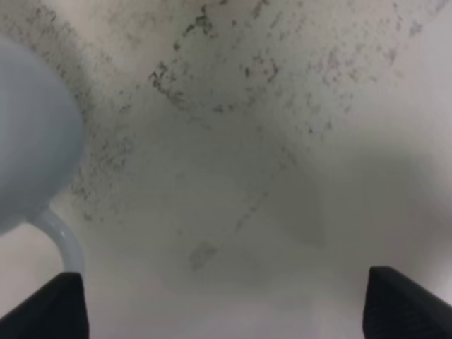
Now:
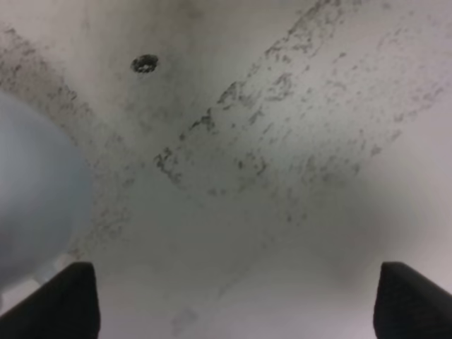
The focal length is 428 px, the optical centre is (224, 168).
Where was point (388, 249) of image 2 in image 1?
[439, 154]
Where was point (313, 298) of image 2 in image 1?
[347, 220]
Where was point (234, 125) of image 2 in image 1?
[234, 22]
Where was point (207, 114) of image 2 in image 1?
[202, 13]
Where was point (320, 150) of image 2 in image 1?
[344, 38]
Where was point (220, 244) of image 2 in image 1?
[234, 168]
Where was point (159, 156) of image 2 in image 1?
[154, 74]
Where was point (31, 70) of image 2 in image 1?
out of view
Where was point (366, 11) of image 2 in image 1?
out of view
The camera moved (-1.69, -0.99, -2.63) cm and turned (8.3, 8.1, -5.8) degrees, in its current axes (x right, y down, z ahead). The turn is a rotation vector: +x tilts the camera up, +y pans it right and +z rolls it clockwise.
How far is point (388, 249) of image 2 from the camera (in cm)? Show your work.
Same point in image 1: (439, 154)
Lens distortion: small
Without the rotation = (439, 154) rotated by (-8.3, -8.1, 5.8) degrees = (367, 233)
Parallax in x = 367 − 388 = -21 px
Pixels from centre = 367 − 224 = 143 px
Depth = (focal length × move right − pixels from centre × move ahead) ÷ parallax = (428 × (-1.69) − 143 × (-2.63)) ÷ (-21) = (-723.32 − (-376.09)) ÷ (-21) = -347.23 ÷ (-21) = 16.5 cm
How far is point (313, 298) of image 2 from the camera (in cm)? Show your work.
Same point in image 1: (347, 220)
Lens distortion: small
Without the rotation = (347, 220) rotated by (-8.3, -8.1, 5.8) degrees = (277, 291)
Parallax in x = 277 − 313 = -36 px
Pixels from centre = 277 − 224 = 53 px
Depth = (focal length × move right − pixels from centre × move ahead) ÷ parallax = (428 × (-1.69) − 53 × (-2.63)) ÷ (-36) = (-723.32 − (-139.39)) ÷ (-36) = -583.93 ÷ (-36) = 16.2 cm
